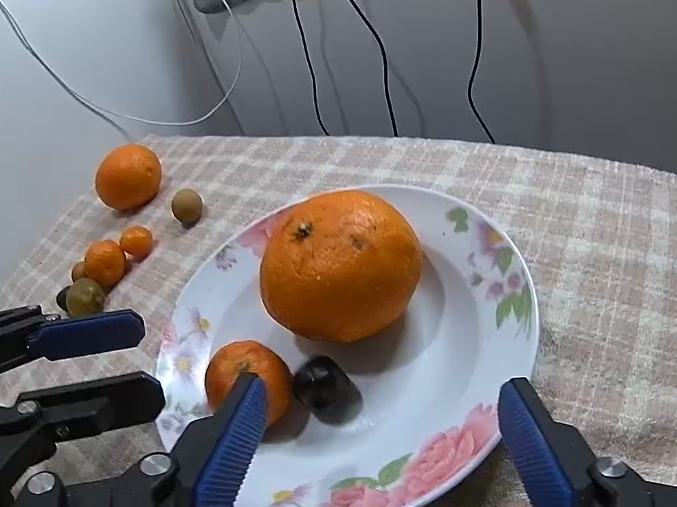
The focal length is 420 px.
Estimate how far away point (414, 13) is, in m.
0.397
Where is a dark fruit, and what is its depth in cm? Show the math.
Position in the image: (321, 386)
Edge pixels: (304, 364), (339, 409)
Size in pixels = √((339 - 304)² + (409 - 364)²) = 57 px
Real size ≈ 2.4 cm
Depth = focal length × real size / size in pixels = 420 × 2.4 / 57 = 17.7 cm
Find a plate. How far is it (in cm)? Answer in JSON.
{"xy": [431, 374], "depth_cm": 17.8}
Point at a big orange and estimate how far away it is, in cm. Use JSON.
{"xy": [340, 270], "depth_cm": 16.0}
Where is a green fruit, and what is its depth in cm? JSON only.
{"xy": [87, 295], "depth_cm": 26.3}
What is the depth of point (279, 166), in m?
0.342
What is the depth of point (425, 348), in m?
0.190
